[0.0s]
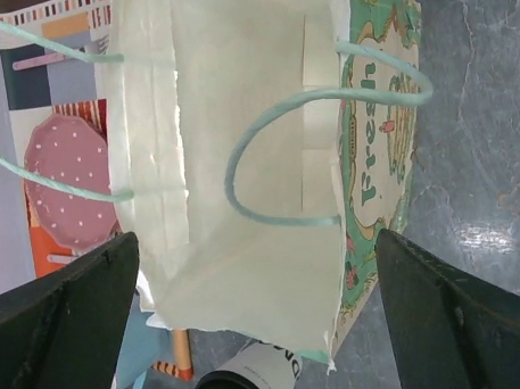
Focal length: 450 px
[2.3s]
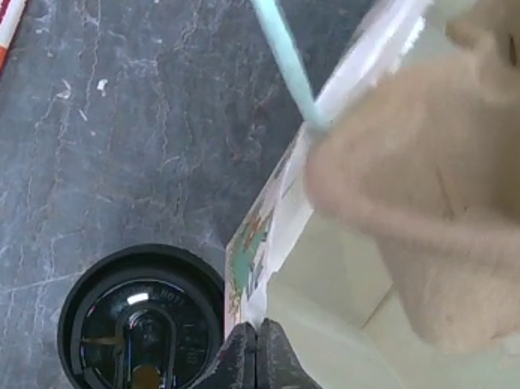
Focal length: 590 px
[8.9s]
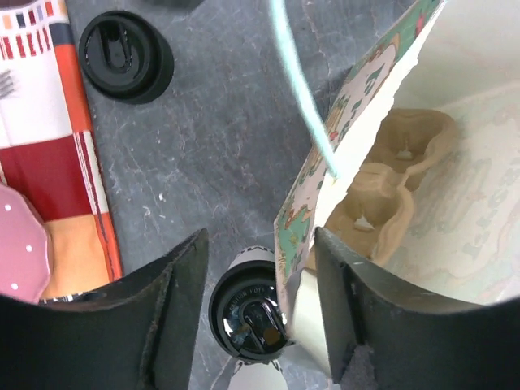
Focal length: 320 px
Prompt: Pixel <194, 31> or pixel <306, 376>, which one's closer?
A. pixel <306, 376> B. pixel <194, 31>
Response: B.

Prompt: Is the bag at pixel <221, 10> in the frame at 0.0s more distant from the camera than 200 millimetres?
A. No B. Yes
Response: B.

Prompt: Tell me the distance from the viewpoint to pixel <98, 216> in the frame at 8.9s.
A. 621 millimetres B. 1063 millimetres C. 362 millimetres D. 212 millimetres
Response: C.

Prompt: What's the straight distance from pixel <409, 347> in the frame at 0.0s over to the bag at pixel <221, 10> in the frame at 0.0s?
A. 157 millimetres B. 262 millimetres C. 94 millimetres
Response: B.

